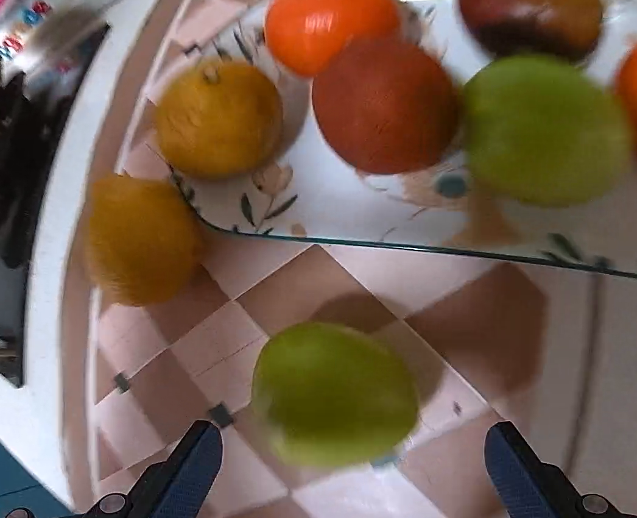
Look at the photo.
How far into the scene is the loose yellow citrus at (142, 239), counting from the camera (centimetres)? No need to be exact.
15

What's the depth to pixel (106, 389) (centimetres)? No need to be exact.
21

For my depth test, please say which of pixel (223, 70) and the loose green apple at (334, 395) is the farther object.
pixel (223, 70)

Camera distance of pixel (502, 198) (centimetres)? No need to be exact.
14

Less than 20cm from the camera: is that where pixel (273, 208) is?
yes

